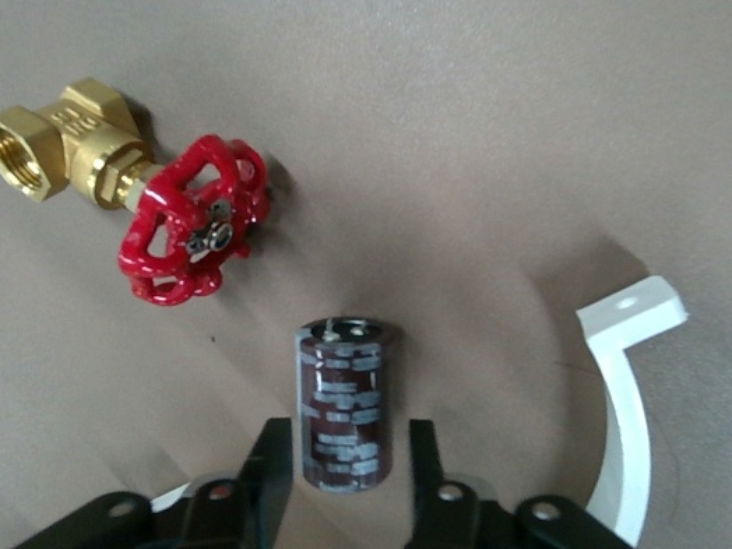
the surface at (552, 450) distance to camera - 17 cm
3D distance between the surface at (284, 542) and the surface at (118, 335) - 10 cm
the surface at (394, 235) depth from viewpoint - 17 cm
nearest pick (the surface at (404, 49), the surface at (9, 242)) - the surface at (404, 49)
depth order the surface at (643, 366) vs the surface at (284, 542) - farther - the surface at (284, 542)
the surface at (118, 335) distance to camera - 20 cm
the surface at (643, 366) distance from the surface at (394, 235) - 9 cm
